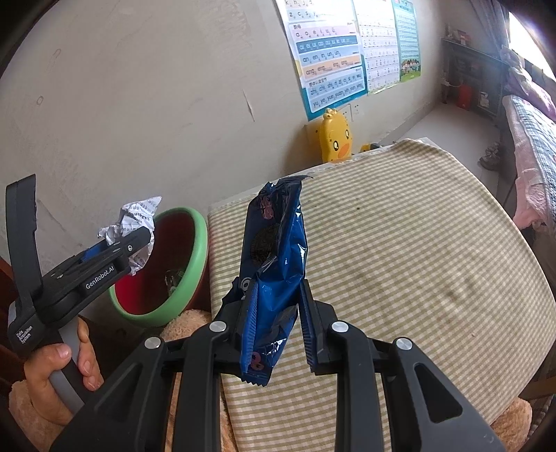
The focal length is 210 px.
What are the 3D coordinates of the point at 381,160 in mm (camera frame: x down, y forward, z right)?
(-147, 373, 205)

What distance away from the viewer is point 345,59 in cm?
57.6

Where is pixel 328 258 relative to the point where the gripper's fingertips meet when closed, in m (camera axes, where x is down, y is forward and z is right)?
(-0.004, 0.155, 0.067)

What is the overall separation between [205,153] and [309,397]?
56.0 centimetres

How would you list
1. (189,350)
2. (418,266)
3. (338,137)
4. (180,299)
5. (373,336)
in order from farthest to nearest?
(338,137), (180,299), (418,266), (373,336), (189,350)

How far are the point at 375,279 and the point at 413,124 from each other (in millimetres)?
1531

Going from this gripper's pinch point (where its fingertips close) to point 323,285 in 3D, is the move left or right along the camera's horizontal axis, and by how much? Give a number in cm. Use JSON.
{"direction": "right", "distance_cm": 5.6}

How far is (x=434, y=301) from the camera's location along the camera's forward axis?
0.672 feet

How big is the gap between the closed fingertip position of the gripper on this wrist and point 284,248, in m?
0.031

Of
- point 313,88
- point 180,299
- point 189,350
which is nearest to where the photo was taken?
point 189,350

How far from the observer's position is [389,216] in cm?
29.6

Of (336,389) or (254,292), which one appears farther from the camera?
(336,389)

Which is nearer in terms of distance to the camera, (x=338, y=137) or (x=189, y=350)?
(x=189, y=350)

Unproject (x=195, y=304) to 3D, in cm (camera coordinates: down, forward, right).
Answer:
(10.8, 30.3, -13.0)

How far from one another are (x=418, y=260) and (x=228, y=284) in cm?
27.1

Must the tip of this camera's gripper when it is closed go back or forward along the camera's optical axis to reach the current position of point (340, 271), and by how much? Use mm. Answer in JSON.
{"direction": "forward", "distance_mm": 139}

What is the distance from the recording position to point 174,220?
41.1 centimetres

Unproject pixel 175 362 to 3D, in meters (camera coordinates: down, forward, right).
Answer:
(0.048, 0.063, -0.038)

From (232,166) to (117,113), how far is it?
0.362m

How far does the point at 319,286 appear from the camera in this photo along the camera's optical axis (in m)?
0.263

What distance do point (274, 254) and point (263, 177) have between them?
0.599 metres

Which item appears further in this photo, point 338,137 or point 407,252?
point 338,137

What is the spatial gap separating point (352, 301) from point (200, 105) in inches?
20.39

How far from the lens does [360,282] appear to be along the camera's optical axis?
0.827 feet

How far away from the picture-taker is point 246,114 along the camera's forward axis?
20.30 inches

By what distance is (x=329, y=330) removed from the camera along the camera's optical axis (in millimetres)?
74

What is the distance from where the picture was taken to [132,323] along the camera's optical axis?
0.272 m
